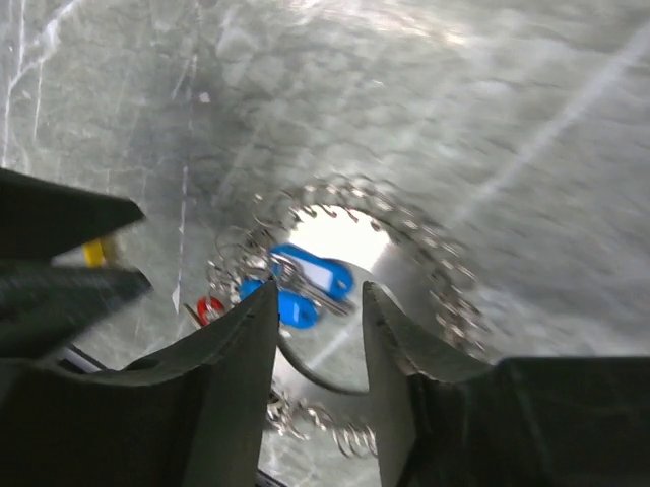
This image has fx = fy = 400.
What's the depth of the spot at column 270, row 73 in this frame, in cm? Number only. 19.2
From the camera's viewpoint, is the spot at column 190, row 372 closer in than the spot at column 233, row 161? True or false? True
Tell me how far into the scene the spot at column 228, row 111 sits, measured from the camera. (in cm) Number only. 21.0
Where along the depth axis is the spot at column 388, row 305, counting from the camera, in cm? Number only. 11.5
In terms of distance from the camera, does the spot at column 20, row 170 exceed the spot at column 510, row 308? True or false? True
how far away is the spot at column 270, row 73 from the spot at column 233, row 161
(in cm) Number only. 5.2
